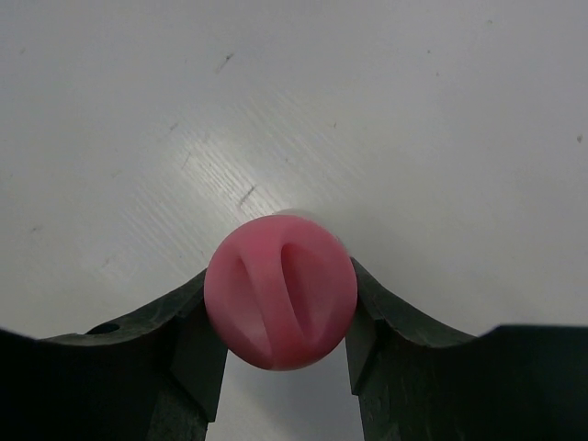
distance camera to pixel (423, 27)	0.225m
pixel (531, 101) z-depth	0.220m
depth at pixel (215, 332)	0.111m
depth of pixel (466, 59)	0.223m
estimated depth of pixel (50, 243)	0.216m
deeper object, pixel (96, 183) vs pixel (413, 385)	Pixel (96, 183)
